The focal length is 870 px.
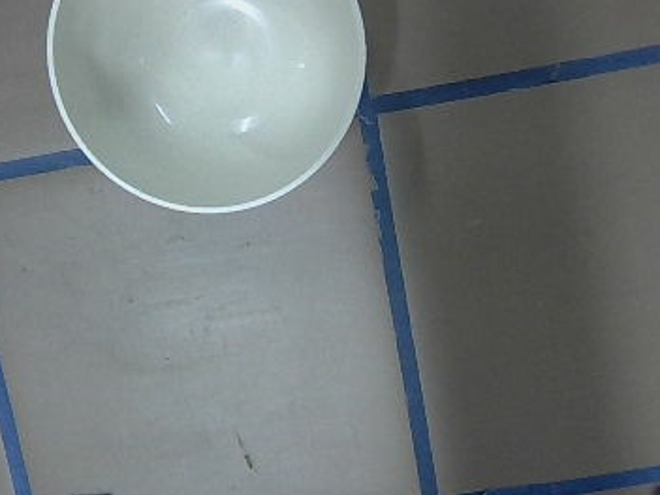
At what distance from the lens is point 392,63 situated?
0.471 m

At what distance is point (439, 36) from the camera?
46.7cm

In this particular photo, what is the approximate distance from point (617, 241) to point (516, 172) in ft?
0.227

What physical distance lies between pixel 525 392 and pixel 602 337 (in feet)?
0.176

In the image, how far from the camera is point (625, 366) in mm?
506

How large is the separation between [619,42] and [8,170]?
0.343 metres

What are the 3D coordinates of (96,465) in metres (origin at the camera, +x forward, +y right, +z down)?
(0.525, -0.139, 0.130)

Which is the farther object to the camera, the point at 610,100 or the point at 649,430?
the point at 649,430

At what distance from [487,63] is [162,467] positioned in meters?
0.301

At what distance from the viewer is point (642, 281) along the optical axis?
1.622 ft

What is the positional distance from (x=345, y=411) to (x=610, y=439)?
0.154m

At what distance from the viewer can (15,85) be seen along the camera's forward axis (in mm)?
476

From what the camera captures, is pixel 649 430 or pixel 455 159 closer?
pixel 455 159

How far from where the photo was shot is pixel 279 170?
1.495 feet

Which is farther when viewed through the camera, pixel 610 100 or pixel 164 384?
pixel 164 384

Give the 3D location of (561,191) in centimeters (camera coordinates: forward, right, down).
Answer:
(48.4, 12.8, -3.1)

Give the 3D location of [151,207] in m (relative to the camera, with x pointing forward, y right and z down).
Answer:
(0.492, -0.101, -0.022)

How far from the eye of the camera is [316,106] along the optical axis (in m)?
0.451

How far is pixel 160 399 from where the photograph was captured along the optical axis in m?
0.515

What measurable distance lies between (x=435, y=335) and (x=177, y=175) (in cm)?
17.2

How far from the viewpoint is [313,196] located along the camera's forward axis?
19.24 inches
